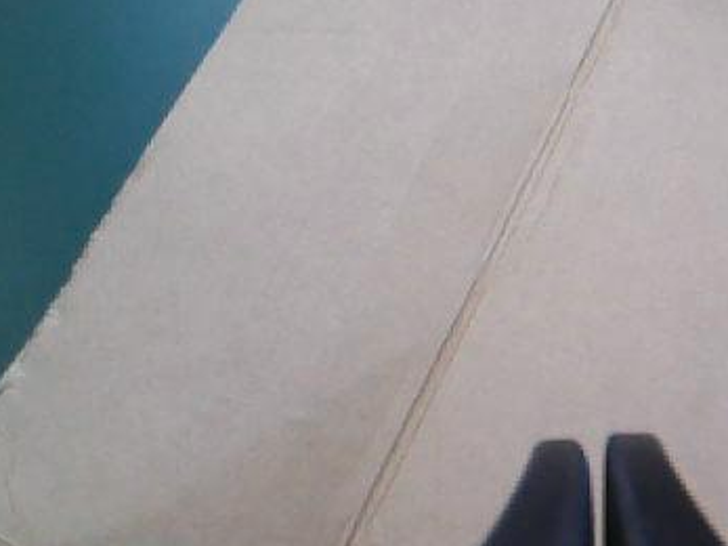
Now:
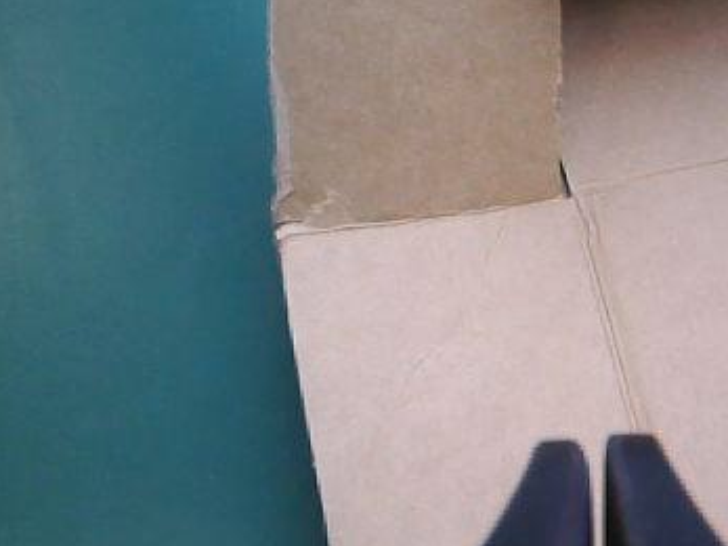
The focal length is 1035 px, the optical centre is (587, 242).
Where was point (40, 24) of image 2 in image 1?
out of view
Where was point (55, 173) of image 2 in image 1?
out of view
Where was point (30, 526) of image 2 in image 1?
out of view
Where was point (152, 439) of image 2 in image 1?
out of view
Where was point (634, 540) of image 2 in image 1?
on the gripper
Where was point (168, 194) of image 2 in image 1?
out of view
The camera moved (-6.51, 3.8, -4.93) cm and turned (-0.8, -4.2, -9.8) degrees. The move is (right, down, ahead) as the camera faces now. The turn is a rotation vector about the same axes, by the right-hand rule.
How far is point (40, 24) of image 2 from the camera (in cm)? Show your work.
Match in image 1: out of view, so can't triangulate
Estimated depth ≈ 36.4 cm
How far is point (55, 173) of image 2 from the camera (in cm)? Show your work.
Match in image 1: out of view, so can't triangulate
Estimated depth ≈ 34.9 cm
